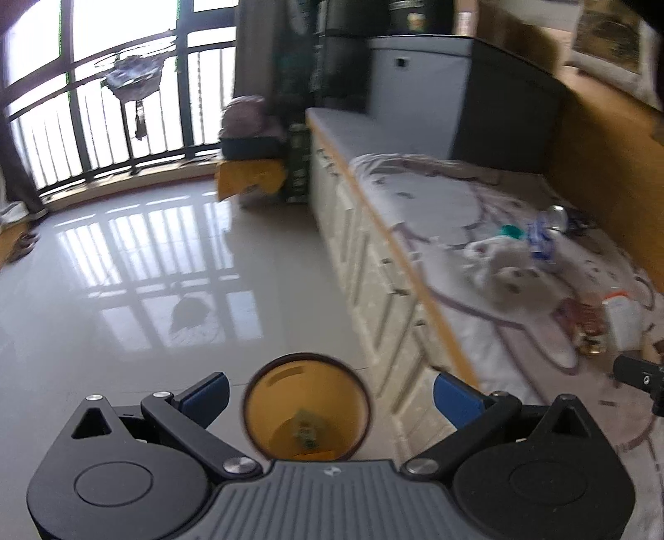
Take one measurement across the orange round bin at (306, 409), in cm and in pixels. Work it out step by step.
True span ≈ 24.6 cm
Opposite edges: (241, 406), (371, 406)
Span in the image = 371 - 241 = 130 px
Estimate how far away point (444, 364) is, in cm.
44.4
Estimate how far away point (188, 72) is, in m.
1.378
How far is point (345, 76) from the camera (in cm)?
108.8
